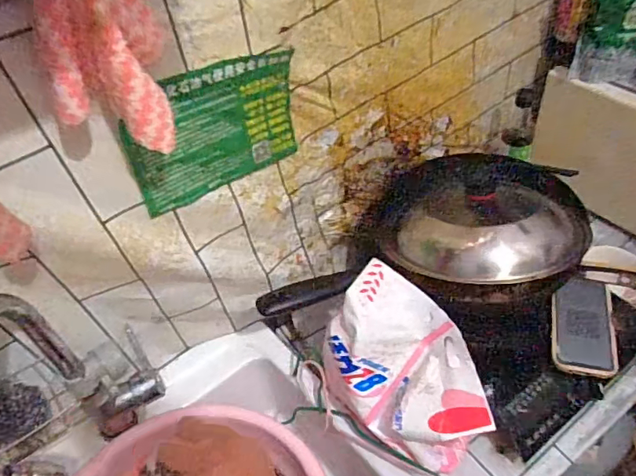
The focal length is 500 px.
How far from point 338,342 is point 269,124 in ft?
0.91

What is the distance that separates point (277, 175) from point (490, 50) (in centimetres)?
42.4

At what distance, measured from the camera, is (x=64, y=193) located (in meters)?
0.51

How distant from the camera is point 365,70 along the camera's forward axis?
0.68m

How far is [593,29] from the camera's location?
78.0 centimetres

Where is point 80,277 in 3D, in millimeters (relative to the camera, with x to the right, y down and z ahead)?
(-266, 46, 574)

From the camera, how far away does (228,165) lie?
61.6cm

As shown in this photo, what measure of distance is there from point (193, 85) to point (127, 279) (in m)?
0.24

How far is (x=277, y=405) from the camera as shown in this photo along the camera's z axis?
2.706ft

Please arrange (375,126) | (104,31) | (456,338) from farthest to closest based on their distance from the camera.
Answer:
(375,126) > (456,338) > (104,31)

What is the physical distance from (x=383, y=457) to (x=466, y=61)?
0.60m

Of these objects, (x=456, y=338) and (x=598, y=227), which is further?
(x=598, y=227)

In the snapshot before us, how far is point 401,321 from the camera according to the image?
22.71 inches

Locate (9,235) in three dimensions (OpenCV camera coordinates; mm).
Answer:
(-261, -1, 438)

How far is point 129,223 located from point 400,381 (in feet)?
1.20

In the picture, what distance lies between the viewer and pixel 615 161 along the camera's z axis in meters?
0.86

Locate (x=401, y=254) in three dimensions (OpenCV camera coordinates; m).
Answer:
(0.114, 0.023, 0.678)

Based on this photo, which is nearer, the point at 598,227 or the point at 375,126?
the point at 375,126

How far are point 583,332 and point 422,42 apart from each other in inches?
18.17

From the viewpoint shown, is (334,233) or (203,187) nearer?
(203,187)

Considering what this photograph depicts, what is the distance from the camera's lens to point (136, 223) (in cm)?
57.2

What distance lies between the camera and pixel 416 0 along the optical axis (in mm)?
676

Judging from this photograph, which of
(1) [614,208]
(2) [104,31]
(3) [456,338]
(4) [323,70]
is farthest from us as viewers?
(1) [614,208]
